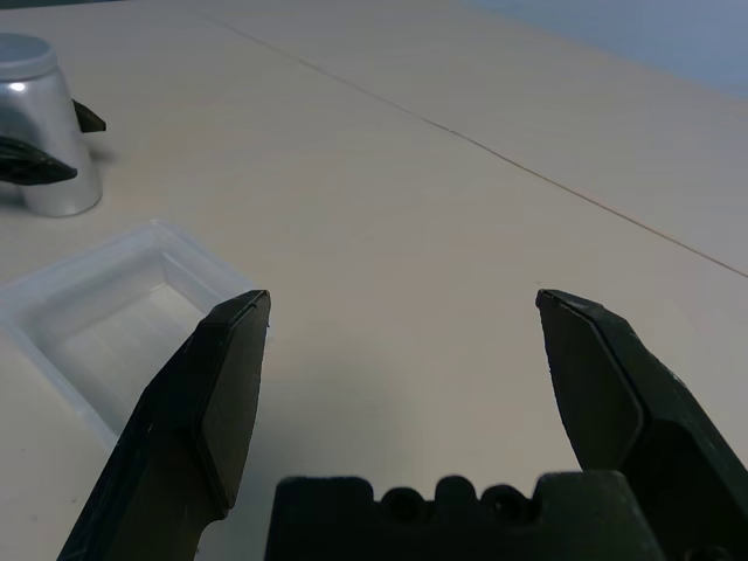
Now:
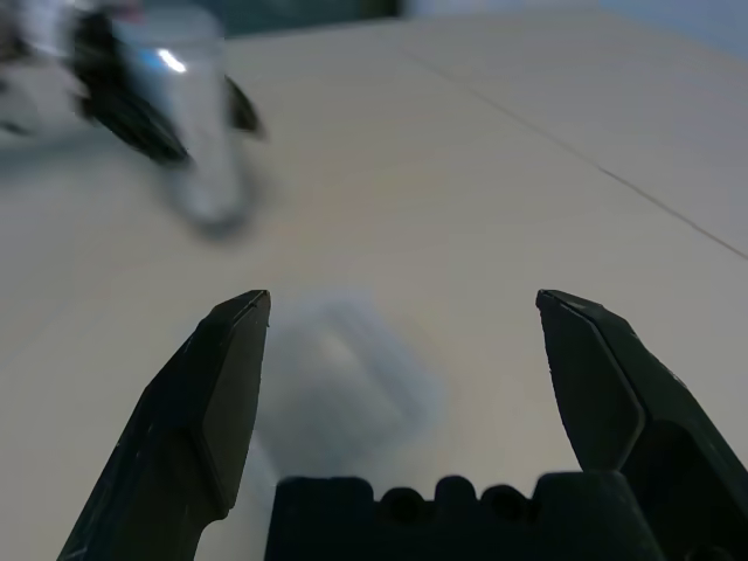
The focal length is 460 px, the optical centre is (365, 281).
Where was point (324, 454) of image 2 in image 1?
hidden
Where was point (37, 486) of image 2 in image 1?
out of view
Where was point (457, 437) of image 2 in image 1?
[295, 354]
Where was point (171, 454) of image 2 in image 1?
on the gripper
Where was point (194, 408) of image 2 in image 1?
on the gripper
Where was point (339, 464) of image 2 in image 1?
hidden
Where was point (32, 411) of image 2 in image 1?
out of view
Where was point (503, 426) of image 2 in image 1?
[338, 335]
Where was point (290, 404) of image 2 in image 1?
[111, 358]
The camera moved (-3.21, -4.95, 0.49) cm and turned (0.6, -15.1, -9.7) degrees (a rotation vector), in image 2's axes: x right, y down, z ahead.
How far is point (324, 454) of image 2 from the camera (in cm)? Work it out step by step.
Match in image 1: hidden, so can't triangulate
Depth ~ 26.7 cm
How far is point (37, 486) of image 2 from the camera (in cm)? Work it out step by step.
Match in image 1: out of view, so can't triangulate
Depth ~ 25.0 cm
